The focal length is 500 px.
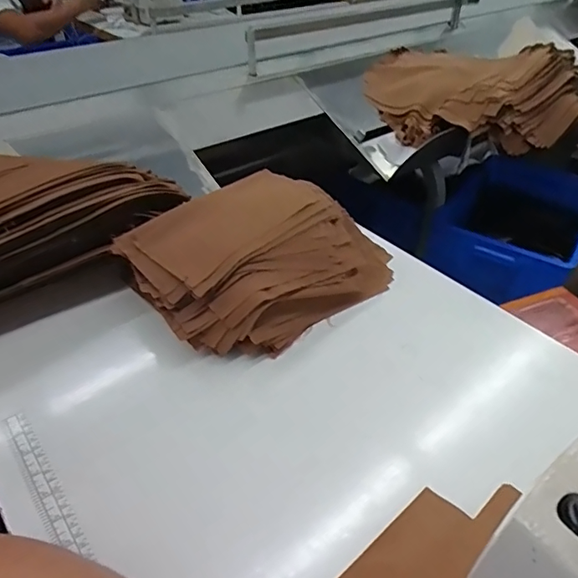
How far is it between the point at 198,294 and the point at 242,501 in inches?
8.47

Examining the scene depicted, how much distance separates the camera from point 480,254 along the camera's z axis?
1.181 m

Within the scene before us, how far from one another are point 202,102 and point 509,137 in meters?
0.639

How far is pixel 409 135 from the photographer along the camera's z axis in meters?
1.080

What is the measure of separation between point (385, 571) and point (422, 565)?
0.028 metres

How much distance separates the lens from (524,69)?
1.045 m

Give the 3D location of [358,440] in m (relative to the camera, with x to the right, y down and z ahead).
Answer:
(0.073, 0.159, 0.518)

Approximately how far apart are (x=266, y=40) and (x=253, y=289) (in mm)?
784

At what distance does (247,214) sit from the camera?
576 millimetres

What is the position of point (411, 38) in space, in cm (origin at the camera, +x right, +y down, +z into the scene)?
(34.1, -69.4, 138.8)

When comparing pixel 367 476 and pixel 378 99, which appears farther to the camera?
pixel 378 99

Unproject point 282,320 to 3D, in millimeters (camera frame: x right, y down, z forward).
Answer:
(-7, 34, 535)

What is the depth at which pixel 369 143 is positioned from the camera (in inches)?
43.33

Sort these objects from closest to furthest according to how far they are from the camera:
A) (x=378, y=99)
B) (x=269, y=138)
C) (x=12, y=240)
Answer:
(x=12, y=240), (x=269, y=138), (x=378, y=99)

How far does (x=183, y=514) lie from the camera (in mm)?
483

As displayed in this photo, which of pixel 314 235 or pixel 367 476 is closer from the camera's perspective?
pixel 367 476

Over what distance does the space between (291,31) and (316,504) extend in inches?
40.37

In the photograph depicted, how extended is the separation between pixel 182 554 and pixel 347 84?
104.0 cm

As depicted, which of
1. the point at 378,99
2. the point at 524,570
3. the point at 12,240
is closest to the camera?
the point at 524,570

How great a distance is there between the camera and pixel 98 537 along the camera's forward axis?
454mm

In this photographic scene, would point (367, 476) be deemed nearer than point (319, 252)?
Yes

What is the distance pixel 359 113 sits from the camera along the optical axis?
1.166 meters

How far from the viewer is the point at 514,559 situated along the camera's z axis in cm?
18.1
